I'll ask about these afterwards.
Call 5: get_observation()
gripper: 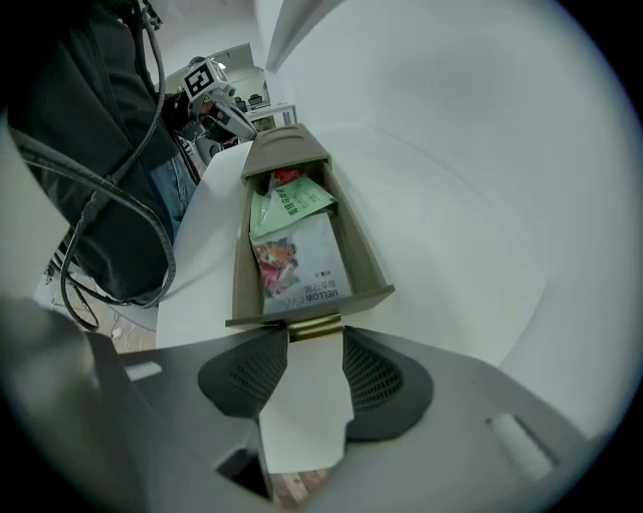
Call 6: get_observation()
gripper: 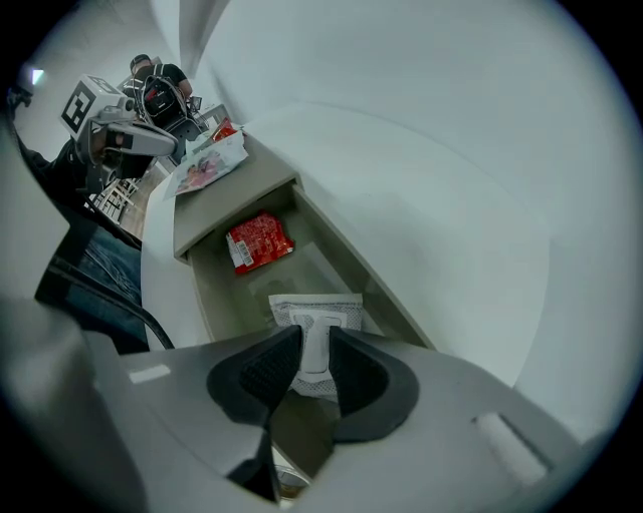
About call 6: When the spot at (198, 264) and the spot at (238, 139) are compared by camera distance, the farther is the spot at (238, 139).
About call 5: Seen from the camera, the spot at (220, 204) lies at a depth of 256 millimeters.
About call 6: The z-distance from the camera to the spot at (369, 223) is 154 millimeters.
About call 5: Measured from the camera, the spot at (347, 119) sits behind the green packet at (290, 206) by 435 millimeters.
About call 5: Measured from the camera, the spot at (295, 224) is 144 millimeters away.
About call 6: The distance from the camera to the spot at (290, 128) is 290 millimeters.
